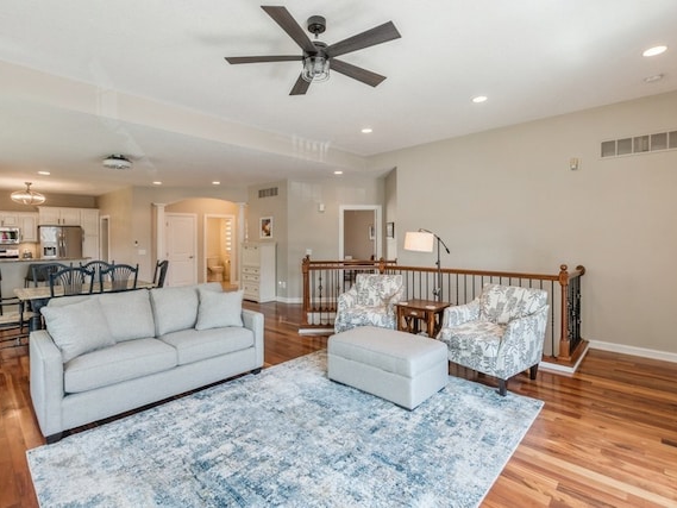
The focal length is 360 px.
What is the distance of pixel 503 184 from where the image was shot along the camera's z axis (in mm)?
5208

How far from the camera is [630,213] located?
4.27 meters

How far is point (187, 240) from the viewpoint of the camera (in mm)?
9839

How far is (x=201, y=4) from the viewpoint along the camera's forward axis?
95.1 inches

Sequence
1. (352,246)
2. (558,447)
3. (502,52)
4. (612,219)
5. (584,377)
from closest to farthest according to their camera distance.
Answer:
(558,447), (502,52), (584,377), (612,219), (352,246)

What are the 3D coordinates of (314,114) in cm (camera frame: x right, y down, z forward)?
(-30, -177, 454)

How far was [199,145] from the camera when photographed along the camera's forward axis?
484 centimetres

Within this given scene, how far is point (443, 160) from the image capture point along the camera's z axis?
228 inches

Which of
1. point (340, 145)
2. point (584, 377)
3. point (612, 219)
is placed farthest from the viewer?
point (340, 145)

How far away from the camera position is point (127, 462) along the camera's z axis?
224 centimetres

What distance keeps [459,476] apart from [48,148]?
20.2 feet

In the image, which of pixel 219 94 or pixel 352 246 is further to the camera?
pixel 352 246

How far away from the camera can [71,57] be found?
10.1ft

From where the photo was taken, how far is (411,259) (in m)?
6.22

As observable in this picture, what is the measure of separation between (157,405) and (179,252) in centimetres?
732

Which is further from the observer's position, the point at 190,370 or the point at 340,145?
the point at 340,145

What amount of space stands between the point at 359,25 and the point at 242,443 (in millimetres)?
3161

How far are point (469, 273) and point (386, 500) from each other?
10.5ft

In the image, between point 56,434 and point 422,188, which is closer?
point 56,434

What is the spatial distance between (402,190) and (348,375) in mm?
3900

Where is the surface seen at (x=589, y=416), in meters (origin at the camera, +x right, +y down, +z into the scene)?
(2.00, 1.30, 2.86)

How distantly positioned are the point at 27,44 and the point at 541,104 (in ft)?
16.9

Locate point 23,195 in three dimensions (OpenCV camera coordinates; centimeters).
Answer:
(-599, -111, 673)
